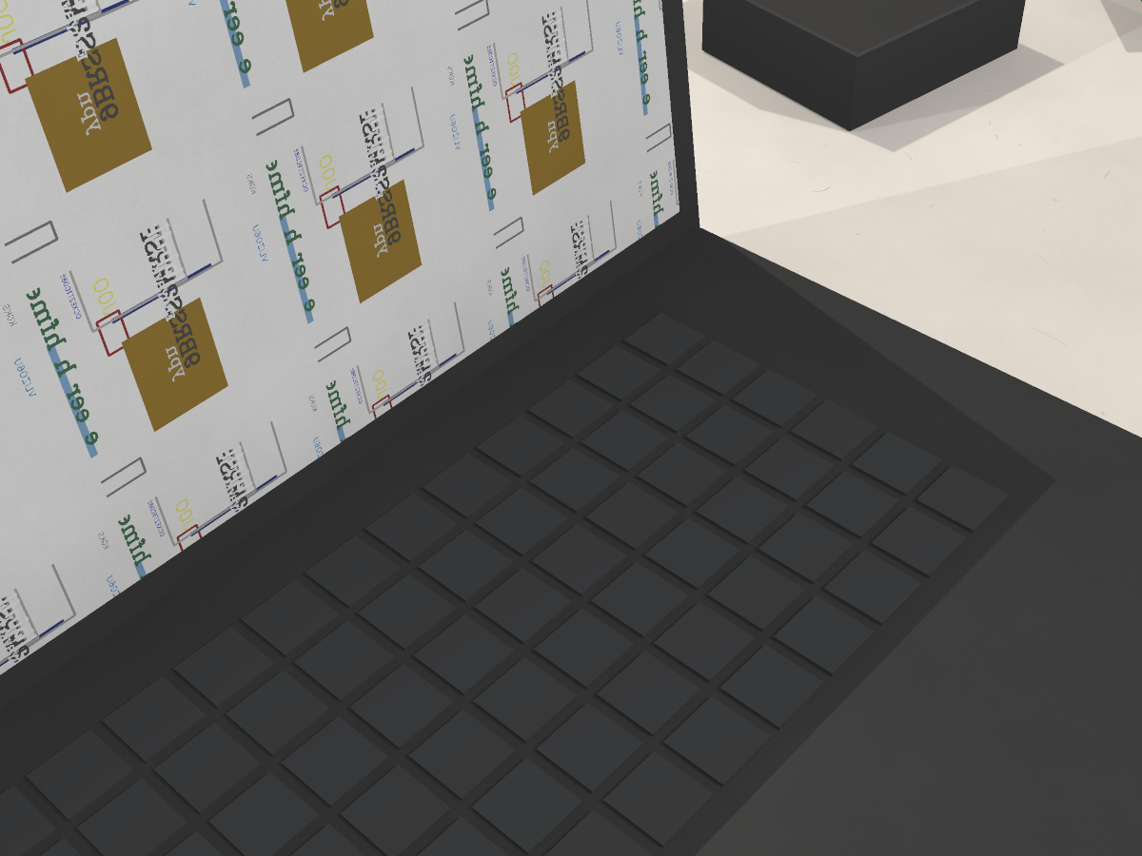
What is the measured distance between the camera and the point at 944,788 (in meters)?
0.31

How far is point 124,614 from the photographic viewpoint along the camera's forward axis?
350 mm

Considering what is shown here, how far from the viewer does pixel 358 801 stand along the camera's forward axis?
1.022ft

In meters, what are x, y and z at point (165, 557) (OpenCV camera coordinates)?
(-0.094, 0.030, 0.352)

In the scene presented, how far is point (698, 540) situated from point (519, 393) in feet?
0.24

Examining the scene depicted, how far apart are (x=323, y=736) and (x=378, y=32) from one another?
15.7 cm

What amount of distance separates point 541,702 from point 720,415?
4.01 inches

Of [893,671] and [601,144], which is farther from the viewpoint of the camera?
[601,144]

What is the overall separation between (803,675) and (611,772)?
4.9cm

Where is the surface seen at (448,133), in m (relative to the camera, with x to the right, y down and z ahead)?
(-0.030, -0.072, 0.370)

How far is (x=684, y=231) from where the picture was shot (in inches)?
17.99

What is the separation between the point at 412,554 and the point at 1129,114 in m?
0.31

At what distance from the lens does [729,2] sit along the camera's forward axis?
537mm

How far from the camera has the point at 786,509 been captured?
369 millimetres

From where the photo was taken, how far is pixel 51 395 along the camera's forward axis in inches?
12.37

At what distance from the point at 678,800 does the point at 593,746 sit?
22mm

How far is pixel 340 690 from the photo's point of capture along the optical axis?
1.092 feet

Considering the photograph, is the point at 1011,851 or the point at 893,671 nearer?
the point at 1011,851

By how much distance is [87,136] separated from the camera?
0.30 meters

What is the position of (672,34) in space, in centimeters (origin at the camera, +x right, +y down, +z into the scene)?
(2.8, -10.9, 42.0)

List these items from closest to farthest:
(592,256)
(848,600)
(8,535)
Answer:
(8,535)
(848,600)
(592,256)

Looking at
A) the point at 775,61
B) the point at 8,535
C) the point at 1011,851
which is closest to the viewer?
the point at 1011,851

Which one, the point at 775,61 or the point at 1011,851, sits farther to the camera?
the point at 775,61
